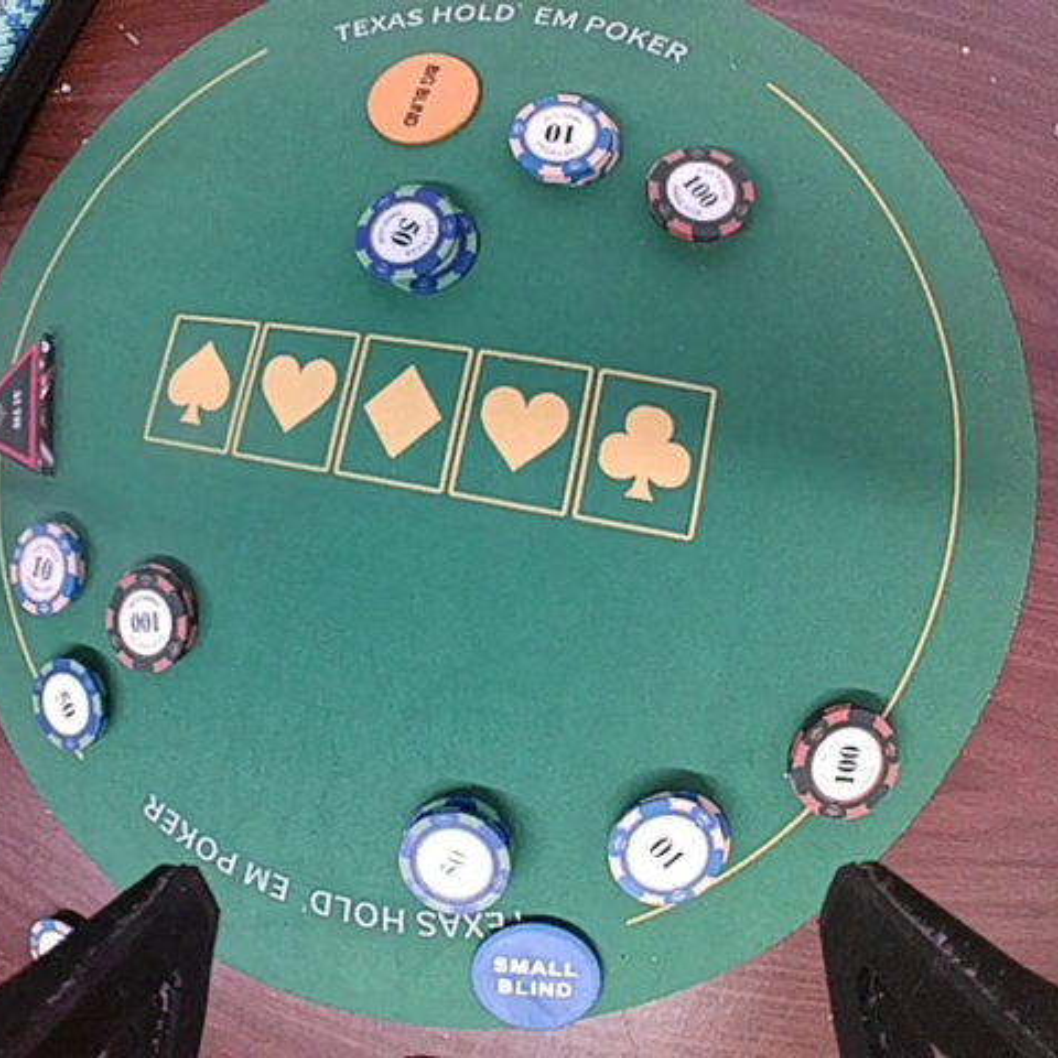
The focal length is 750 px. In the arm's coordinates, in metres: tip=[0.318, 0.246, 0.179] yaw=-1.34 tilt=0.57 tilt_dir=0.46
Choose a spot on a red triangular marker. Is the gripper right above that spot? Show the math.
Red triangular marker: at (14, 419)
Going straight down, the gripper lands at: (585, 742)
Gap right in the picture ≈ -0.250 m
Gap up in the picture ≈ 0.133 m
Picture right, in the arm's axes = (cos(yaw), sin(yaw)) = (cos(-1.34), sin(-1.34)) = (0.229, -0.973)
Picture up, in the arm's axes = (-sin(yaw), cos(yaw)) = (0.973, 0.229)
Move = gap right · picture right + gap up · picture up = -0.250 · (0.229, -0.973) + 0.133 · (0.973, 0.229) = (0.072, 0.274) m
Goal = tip + move = (0.318, 0.246) + (0.072, 0.274) = (0.390, 0.520) m
Distance to move = √(0.072² + 0.274²) = 0.283 m
Lined up (within 0.02 m)? 0.283 ≥ 0.02, so no
